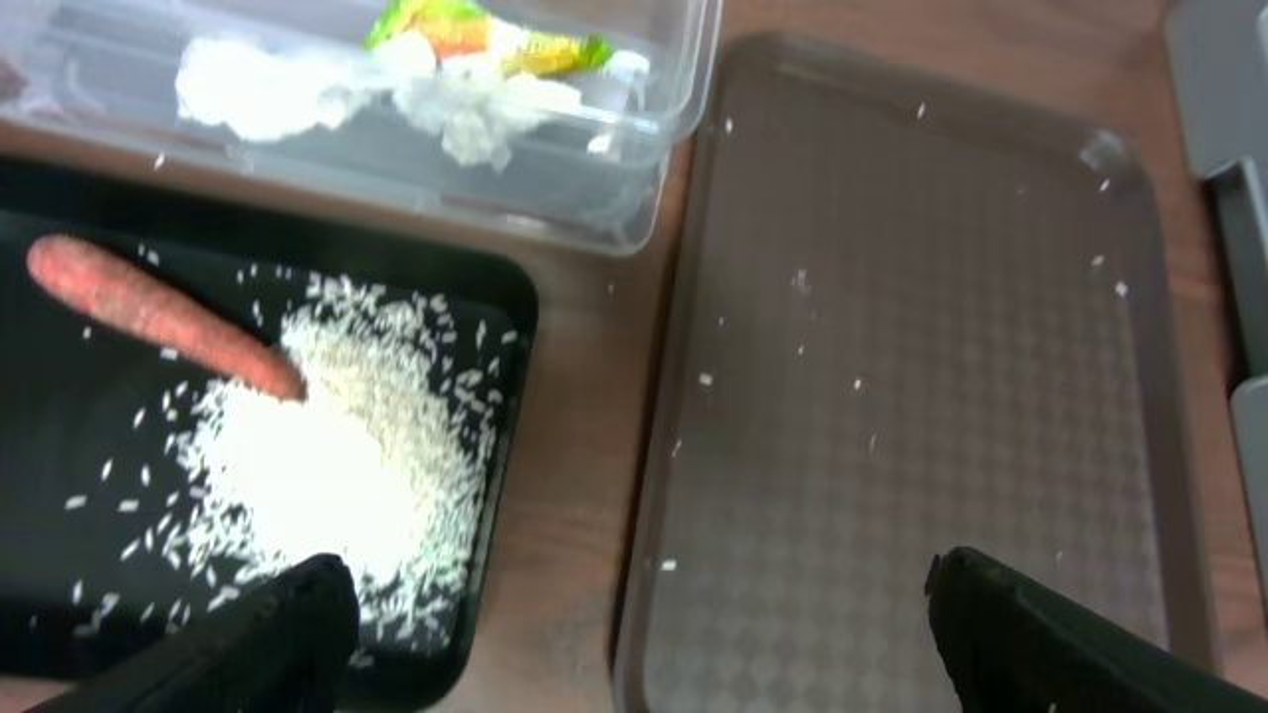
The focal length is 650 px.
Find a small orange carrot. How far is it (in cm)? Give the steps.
Location: (171, 315)
Endpoints: (31, 250), (305, 387)
Size in pixels = sqrt((305 - 31)^2 + (387 - 250)^2) = 306 px
True size ≈ 12.5 cm
Distance from the camera = focal length * true size / size in pixels = 650 * 12.5 / 306 = 26.6 cm
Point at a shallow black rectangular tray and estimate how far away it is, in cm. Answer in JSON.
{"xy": [82, 405], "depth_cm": 27.3}
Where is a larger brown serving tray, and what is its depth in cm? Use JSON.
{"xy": [932, 357], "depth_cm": 35.7}
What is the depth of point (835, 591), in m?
0.308
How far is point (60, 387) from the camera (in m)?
0.274
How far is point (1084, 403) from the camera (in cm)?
36.7
